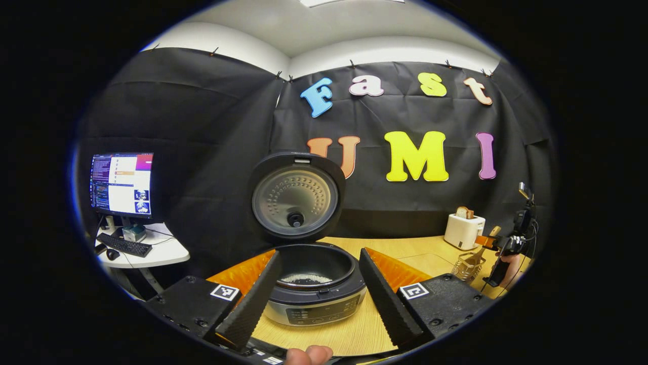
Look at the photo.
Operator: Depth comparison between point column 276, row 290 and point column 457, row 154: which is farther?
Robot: point column 457, row 154
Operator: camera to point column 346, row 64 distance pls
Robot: roughly 84.3 cm
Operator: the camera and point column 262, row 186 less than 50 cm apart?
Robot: yes
